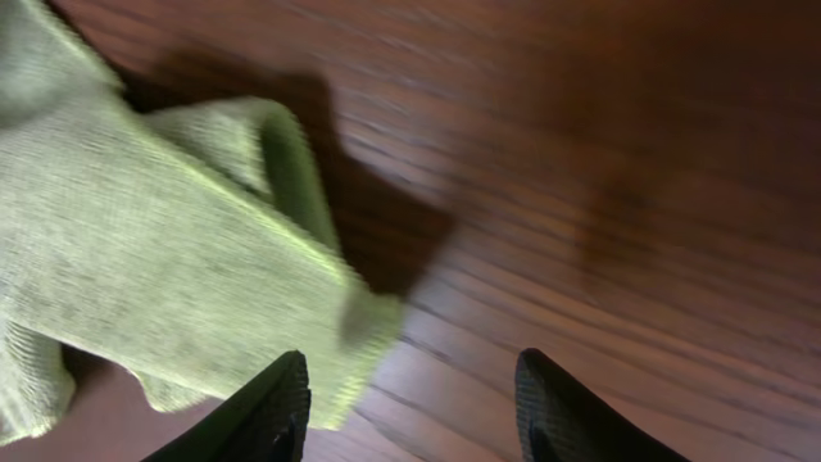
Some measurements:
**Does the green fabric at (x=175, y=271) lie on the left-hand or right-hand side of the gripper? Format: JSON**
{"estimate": "left"}

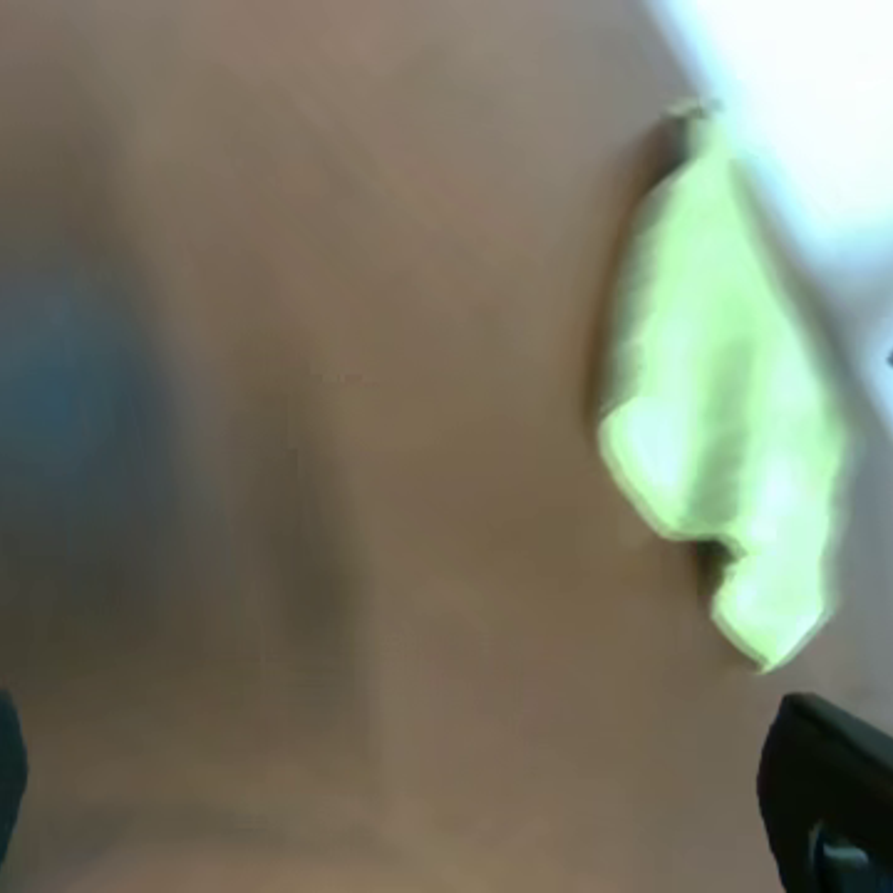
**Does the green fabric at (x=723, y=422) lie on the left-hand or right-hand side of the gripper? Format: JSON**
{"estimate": "right"}

